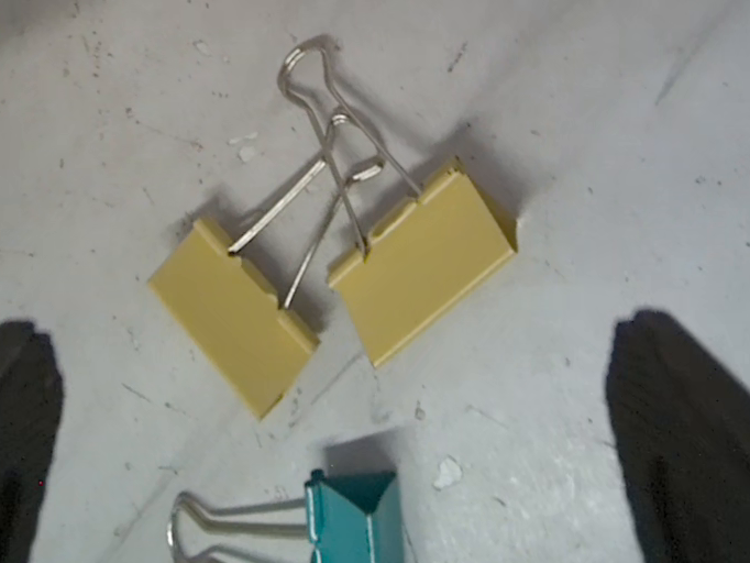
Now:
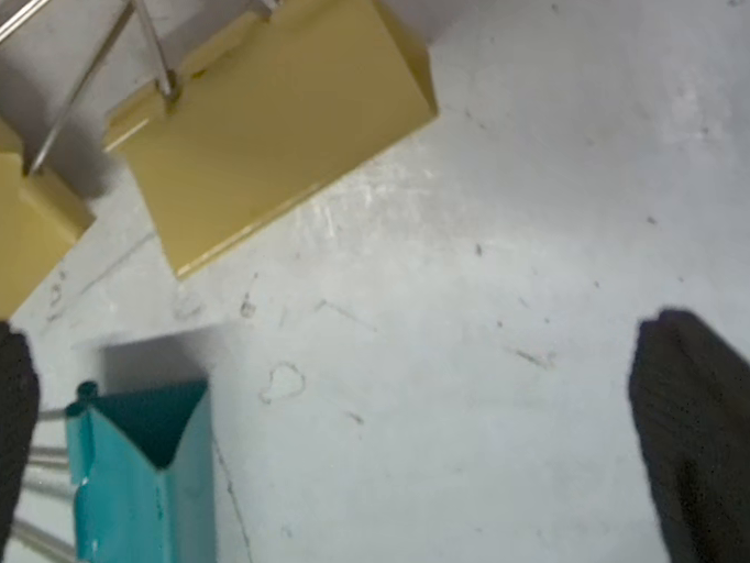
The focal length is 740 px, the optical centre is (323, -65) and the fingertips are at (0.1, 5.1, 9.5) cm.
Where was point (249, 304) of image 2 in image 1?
[421, 409]
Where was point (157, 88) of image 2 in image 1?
[357, 248]
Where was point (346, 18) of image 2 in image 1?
[459, 195]
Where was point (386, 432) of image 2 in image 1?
[522, 513]
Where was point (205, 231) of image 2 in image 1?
[387, 335]
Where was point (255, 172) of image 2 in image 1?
[413, 294]
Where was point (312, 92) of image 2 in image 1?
[444, 242]
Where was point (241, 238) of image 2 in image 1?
[408, 341]
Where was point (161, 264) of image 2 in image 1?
[363, 376]
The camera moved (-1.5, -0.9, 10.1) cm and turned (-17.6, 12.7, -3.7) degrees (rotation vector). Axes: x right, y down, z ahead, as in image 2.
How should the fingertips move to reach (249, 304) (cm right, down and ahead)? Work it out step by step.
In image 1: (421, 409)
Lens distortion: small, but non-square pixels can throw off triangulation
Depth by eye ~ 14.2 cm
Right of the camera ~ -1.4 cm
Down from the camera ~ 6.6 cm
From the fingertips = (right, down, depth) - fingertips = (-1.4, 6.6, 14.2) - (0.1, 5.1, 9.5) = (-1.5, 1.5, 4.7) cm
Is that point where the fingertips would close? no
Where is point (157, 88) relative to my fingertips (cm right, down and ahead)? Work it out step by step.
In image 1: (357, 248)
Lens distortion: small, but non-square pixels can throw off triangulation
Depth by eye ~ 12.5 cm
Right of the camera ~ -2.8 cm
Down from the camera ~ 2.4 cm
From the fingertips = (right, down, depth) - fingertips = (-2.8, 2.4, 12.5) - (0.1, 5.1, 9.5) = (-2.9, -2.7, 3.0) cm
Is that point where the fingertips would close? no
